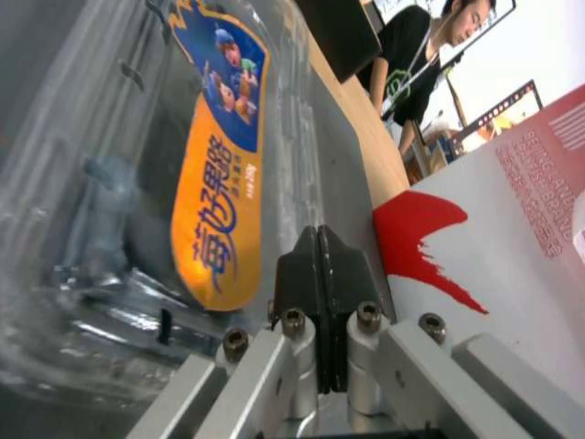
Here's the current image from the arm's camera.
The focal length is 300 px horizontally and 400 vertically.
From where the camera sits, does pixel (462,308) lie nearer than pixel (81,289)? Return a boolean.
false
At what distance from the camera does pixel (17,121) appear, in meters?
0.095 m
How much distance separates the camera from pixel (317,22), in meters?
0.450 m
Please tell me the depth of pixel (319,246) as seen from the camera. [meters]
0.131 m
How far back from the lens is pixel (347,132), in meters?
0.419 m
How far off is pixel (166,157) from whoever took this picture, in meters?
0.148 m
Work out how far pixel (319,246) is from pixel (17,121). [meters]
0.112 m
